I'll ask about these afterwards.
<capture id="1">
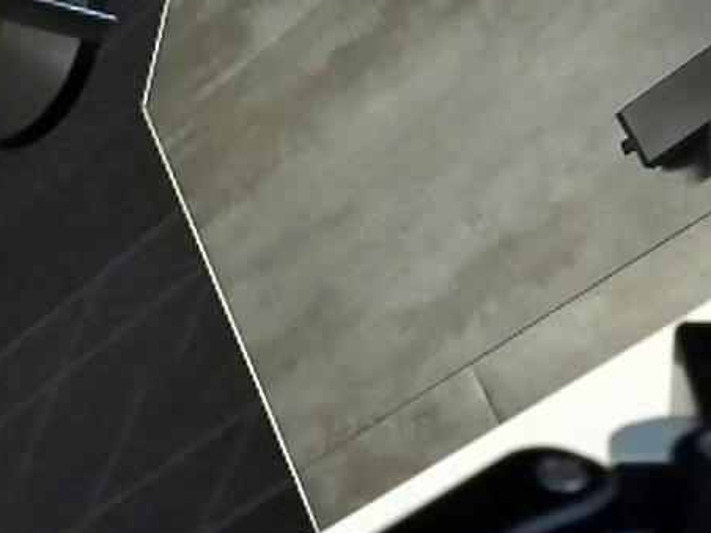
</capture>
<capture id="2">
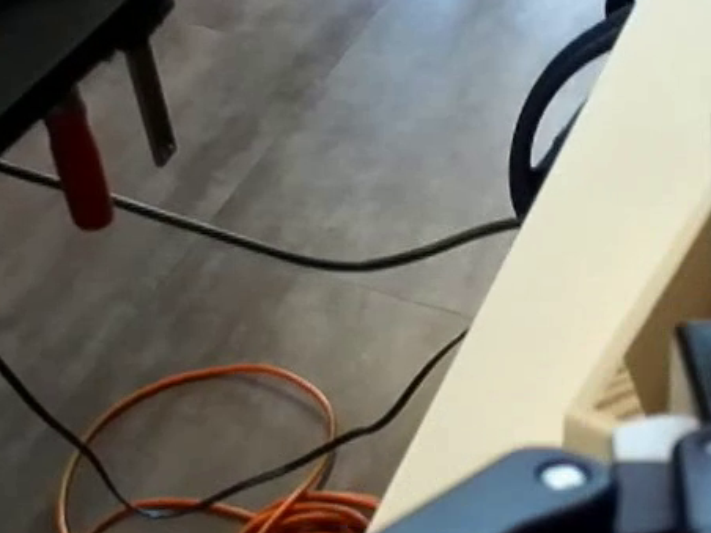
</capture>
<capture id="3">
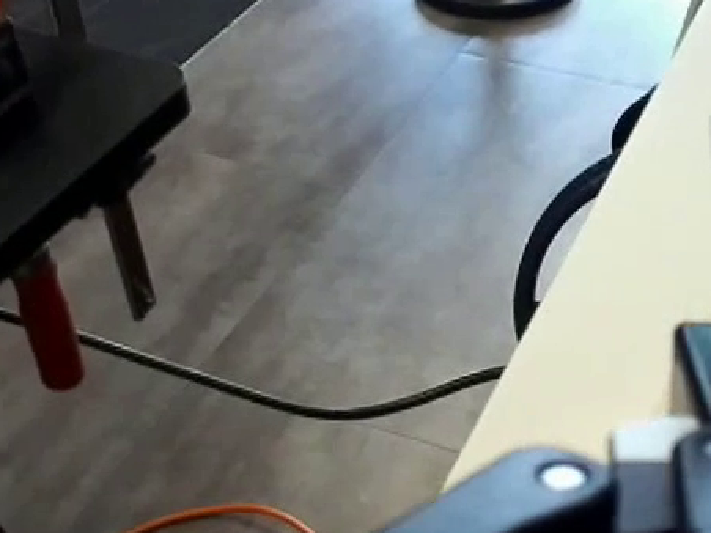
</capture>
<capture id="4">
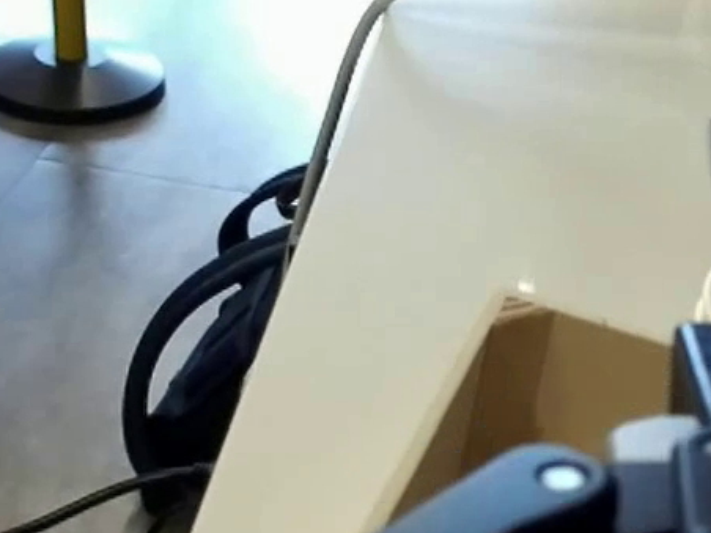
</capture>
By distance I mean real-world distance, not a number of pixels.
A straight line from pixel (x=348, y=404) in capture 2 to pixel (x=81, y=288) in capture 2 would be 0.40 m long.
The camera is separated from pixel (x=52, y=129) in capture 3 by 0.49 m.
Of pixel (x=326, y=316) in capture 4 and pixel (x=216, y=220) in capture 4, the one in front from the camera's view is pixel (x=326, y=316) in capture 4.
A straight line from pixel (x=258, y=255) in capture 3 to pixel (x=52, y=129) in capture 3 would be 1.24 m long.
